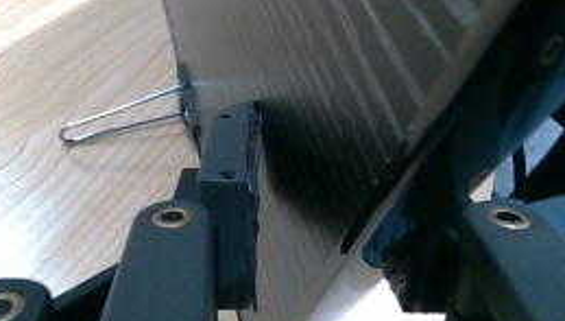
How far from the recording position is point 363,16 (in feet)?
0.214

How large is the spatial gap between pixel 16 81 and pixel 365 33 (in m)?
0.247

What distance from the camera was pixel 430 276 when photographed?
0.085 m

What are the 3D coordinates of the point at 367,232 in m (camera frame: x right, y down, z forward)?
(0.013, 0.011, 0.075)

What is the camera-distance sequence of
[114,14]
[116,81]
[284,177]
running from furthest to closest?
[114,14]
[116,81]
[284,177]

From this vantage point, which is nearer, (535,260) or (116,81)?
(535,260)

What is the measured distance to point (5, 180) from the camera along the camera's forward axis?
22.2cm

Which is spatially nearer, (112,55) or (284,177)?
(284,177)

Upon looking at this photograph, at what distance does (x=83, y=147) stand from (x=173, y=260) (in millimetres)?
204

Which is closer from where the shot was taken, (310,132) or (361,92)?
(361,92)

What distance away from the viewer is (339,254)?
85mm

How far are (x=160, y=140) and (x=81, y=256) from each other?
3.14 inches

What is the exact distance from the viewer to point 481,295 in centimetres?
7.3

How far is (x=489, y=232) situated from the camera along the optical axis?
0.241 feet

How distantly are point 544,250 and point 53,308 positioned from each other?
0.069m

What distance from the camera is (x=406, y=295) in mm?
88

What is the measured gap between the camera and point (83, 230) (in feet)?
0.738

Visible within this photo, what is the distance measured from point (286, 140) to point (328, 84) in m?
0.029

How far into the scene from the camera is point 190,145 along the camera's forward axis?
0.908 feet

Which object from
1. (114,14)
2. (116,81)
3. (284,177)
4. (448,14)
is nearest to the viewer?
(448,14)

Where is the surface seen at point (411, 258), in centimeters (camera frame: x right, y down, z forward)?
(2.2, 1.7, 8.4)

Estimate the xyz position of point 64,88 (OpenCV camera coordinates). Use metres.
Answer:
(-0.124, -0.041, 0.262)

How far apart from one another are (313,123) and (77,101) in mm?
214
